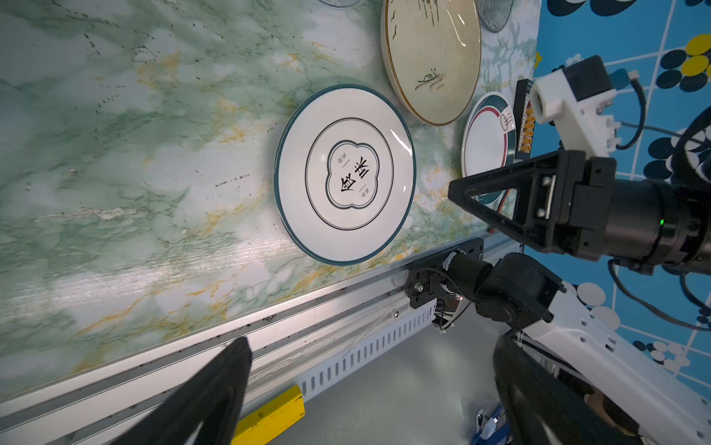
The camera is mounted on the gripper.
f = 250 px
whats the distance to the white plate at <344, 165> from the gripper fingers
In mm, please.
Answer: Right now, the white plate at <344, 165> is 214mm from the gripper tips.
